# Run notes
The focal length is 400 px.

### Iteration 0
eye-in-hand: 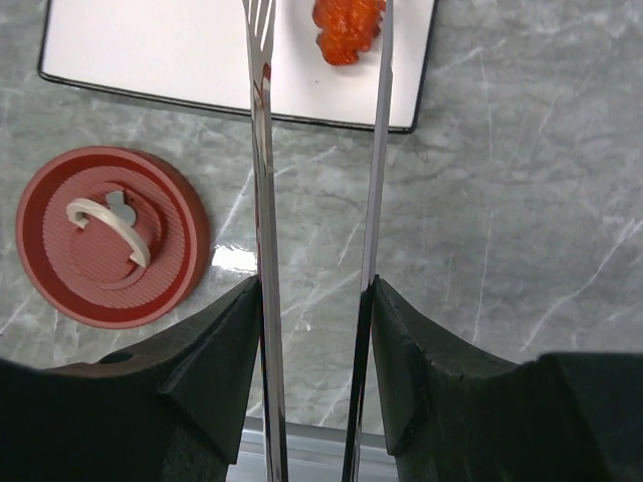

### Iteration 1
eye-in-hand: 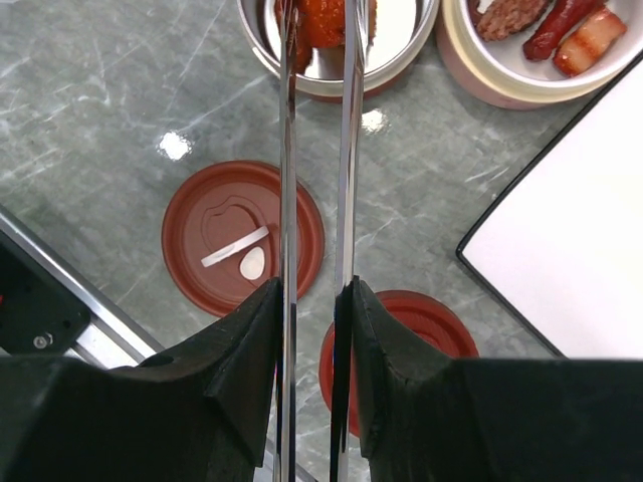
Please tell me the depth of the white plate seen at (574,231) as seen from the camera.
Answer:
26.1 centimetres
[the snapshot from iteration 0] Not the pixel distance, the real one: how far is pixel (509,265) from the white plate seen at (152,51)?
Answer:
25.5 centimetres
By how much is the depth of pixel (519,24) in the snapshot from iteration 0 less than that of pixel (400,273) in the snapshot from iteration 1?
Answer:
5.4 centimetres
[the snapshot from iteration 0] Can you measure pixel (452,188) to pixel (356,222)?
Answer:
6.5 centimetres
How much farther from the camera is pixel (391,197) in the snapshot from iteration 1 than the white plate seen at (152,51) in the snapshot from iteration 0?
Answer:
5.6 centimetres
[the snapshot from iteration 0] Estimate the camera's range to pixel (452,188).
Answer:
25.1 centimetres
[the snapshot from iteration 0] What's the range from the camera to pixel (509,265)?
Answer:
25.8 centimetres
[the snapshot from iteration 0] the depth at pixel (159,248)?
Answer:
24.7 centimetres
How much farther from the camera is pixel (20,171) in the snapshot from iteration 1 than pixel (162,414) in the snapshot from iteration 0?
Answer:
23.5 centimetres
